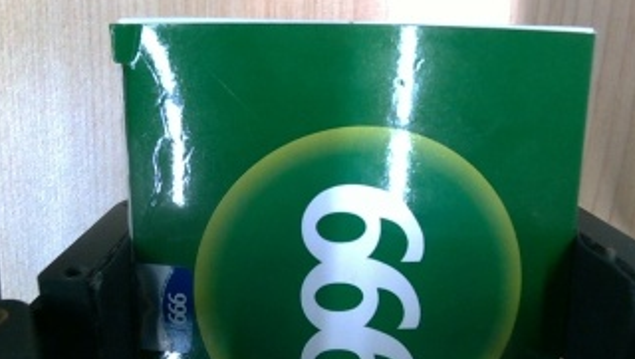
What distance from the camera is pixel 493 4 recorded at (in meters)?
0.140

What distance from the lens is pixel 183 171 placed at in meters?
0.070

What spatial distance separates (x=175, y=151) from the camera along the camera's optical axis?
0.069m

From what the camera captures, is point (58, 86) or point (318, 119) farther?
point (58, 86)

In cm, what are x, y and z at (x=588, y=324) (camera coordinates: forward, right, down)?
(7.3, 4.6, 2.5)

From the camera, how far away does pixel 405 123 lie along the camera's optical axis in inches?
2.73

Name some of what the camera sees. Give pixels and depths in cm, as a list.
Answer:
- glossy green box (352, 151): 7.0 cm

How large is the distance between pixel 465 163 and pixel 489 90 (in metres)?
0.012

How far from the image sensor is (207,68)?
0.220 feet

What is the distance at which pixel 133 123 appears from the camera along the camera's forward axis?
6.8cm

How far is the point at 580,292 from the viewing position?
0.075m

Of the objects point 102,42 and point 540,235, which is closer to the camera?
point 540,235

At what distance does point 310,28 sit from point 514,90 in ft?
0.111

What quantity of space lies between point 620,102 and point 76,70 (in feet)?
0.583

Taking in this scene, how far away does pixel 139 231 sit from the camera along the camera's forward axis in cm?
7.2

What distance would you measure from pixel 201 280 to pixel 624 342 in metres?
0.068

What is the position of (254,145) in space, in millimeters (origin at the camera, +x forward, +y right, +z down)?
(69, -10, -5)
